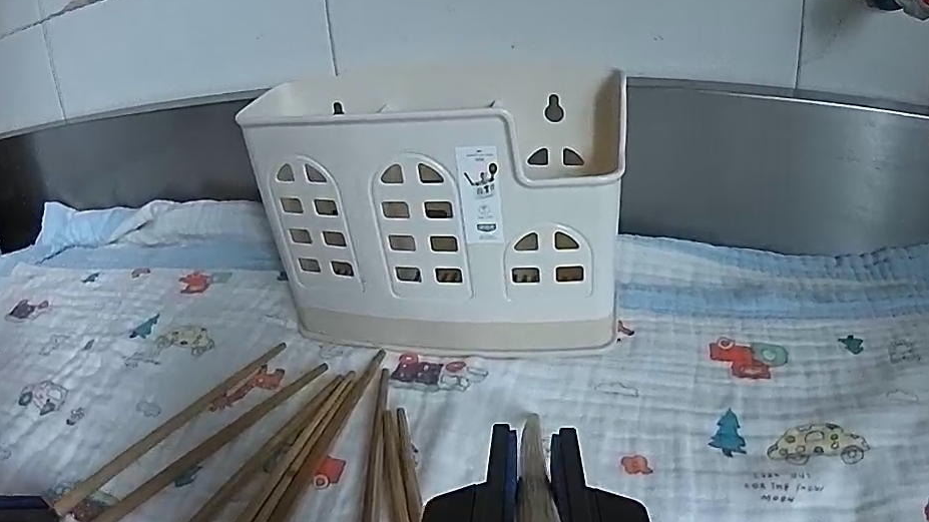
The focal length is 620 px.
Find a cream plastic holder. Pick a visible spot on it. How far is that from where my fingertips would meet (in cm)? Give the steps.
Where the fingertips would meet: pixel (530, 461), depth ≈ 12.9 cm
Cream plastic holder: pixel (440, 208), depth ≈ 28.9 cm
Forward = object depth − fingertip depth = 28.9 − 12.9 = 16.0 cm
Right of the fingertips ≈ -4.1 cm
Down from the fingertips ≈ -7.6 cm
Distance = √(forward² + right² + down²) = √(16.0² + (-4.1)² + (-7.6)²) = 18.2 cm
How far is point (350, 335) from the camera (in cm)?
35.0
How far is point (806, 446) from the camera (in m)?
0.268
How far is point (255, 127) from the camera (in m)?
0.279
